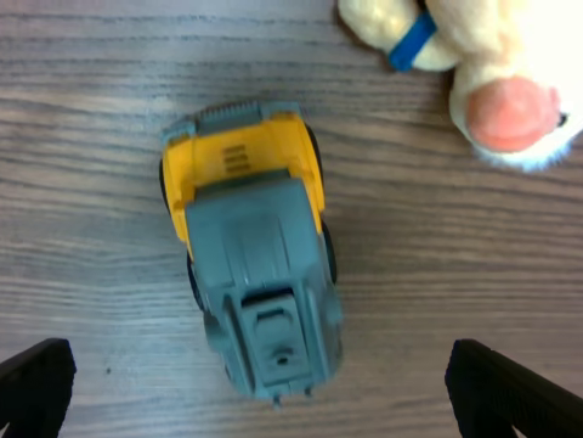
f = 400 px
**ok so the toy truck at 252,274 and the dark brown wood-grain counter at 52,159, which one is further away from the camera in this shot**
the dark brown wood-grain counter

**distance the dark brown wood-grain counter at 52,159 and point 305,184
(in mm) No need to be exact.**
~118 millimeters

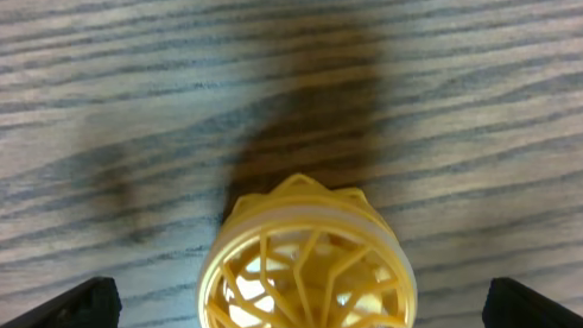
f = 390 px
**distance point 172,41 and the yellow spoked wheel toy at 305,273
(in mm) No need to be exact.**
~63 millimeters

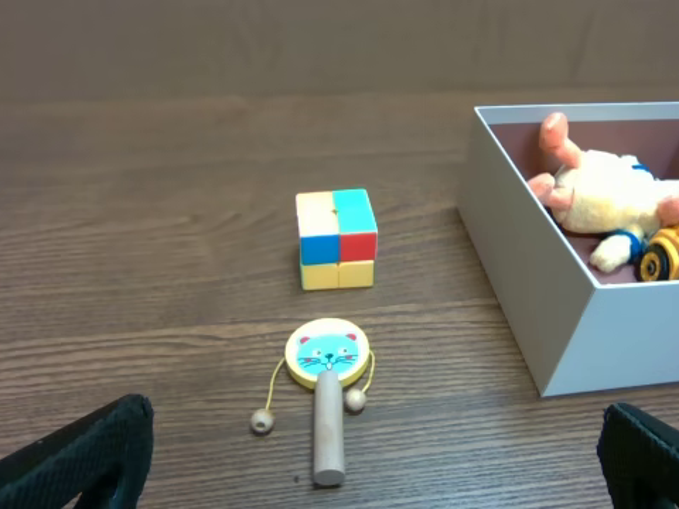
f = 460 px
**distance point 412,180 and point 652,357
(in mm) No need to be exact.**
~252 millimeters

